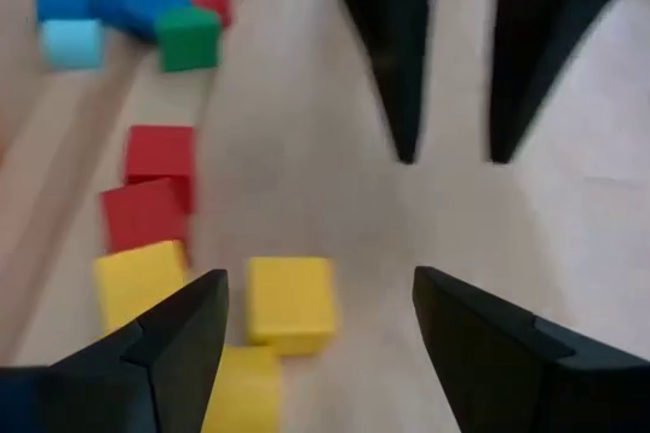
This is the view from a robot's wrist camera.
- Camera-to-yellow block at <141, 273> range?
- 5.5 inches
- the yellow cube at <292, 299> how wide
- 1.2 inches
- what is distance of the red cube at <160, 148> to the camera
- 6.9 inches
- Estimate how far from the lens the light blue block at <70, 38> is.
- 9.1 inches
